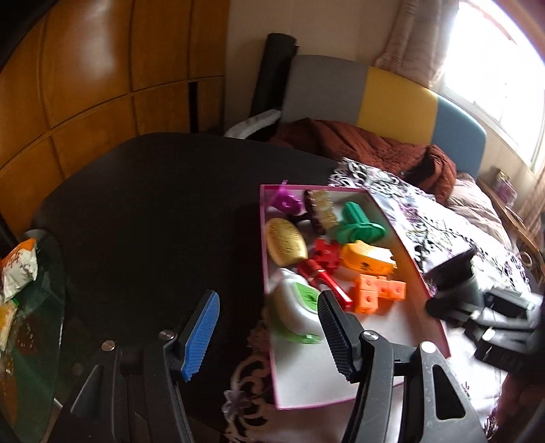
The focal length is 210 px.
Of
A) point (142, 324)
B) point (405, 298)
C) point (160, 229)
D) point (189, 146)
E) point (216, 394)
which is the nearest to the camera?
point (216, 394)

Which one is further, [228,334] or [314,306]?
[228,334]

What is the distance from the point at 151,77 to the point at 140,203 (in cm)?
74.3

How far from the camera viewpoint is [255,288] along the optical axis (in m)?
0.224

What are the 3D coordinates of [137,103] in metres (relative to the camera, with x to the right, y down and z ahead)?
(-0.544, -0.562, 0.611)

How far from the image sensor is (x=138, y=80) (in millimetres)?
547

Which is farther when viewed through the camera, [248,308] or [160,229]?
[160,229]

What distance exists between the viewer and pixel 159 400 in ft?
0.132

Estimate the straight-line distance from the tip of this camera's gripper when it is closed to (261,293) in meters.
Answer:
0.092

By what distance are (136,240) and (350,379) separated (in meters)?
0.303

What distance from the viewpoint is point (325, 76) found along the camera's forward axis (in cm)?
74.4

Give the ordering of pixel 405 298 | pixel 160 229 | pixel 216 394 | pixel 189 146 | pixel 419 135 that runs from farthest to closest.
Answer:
pixel 419 135 → pixel 189 146 → pixel 160 229 → pixel 405 298 → pixel 216 394

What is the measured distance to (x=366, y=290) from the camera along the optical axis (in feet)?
0.656

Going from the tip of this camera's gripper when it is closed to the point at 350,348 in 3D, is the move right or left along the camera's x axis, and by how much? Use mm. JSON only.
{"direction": "right", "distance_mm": 32}

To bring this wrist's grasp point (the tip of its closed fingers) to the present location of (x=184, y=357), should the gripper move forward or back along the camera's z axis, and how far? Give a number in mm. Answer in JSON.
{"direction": "back", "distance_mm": 66}

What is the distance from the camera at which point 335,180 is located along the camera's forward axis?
15.93 inches

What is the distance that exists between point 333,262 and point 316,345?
0.097 m

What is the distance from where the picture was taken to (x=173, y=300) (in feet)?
0.674

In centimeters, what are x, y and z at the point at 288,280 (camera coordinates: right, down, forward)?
(1.8, 3.7, 18.0)

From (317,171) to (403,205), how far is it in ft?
0.675

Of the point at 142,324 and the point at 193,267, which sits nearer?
the point at 142,324

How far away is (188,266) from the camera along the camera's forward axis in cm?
23.9

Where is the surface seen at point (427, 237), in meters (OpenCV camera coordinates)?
(0.300, -0.003, 0.311)

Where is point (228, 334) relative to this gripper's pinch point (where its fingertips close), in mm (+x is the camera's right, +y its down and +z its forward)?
(-38, 58, 54)

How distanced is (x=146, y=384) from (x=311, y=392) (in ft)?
0.507

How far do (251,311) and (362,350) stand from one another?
0.148 m

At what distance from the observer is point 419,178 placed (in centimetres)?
57.9
